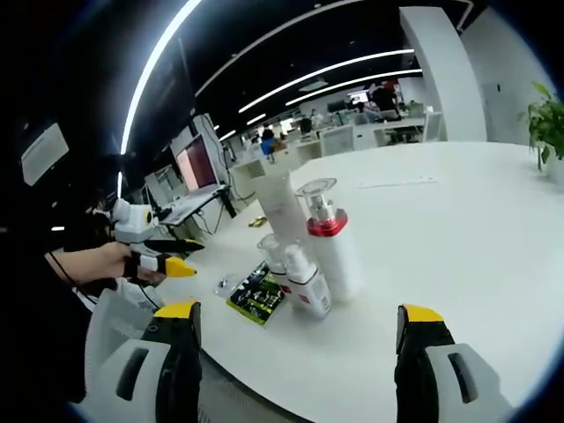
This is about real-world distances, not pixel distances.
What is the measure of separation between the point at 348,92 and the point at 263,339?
5.58 m

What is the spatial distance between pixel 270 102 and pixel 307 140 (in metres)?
2.90

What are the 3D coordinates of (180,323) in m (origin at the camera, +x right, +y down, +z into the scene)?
(-0.056, 0.052, 0.068)

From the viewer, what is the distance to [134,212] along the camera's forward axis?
231 millimetres

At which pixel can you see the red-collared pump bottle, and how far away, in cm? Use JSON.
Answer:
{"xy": [328, 242], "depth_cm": 18.6}

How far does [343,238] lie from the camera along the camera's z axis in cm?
18.6

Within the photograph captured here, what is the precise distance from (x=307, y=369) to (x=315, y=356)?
0.065 feet

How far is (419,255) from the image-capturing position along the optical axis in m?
0.25

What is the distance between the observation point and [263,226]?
22.04 inches

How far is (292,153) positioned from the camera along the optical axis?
8.634 ft

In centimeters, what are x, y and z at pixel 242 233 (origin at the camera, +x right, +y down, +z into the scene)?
(-16.0, 4.7, 56.9)

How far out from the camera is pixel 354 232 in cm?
37.4

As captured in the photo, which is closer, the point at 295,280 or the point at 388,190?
the point at 295,280

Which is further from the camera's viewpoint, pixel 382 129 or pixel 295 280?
pixel 382 129

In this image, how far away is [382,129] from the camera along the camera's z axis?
2.08m

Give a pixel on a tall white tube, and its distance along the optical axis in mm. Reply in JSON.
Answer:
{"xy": [286, 207], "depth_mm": 210}

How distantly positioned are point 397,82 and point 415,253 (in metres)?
5.53

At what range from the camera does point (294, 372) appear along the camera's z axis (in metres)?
0.17

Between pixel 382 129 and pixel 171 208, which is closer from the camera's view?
pixel 171 208
